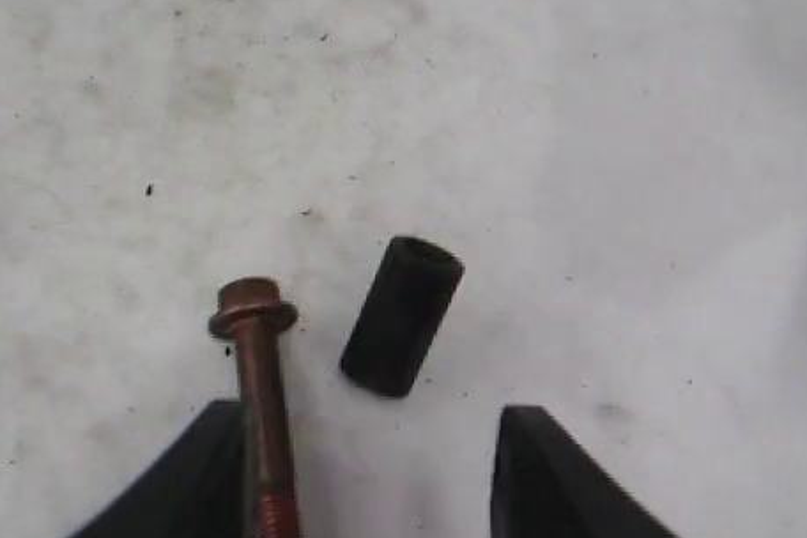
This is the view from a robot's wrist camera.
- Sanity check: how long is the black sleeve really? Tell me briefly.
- My estimate is 0.038 m.
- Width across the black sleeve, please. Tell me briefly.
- Close to 0.018 m.
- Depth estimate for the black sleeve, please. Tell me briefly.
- 0.195 m, roughly.
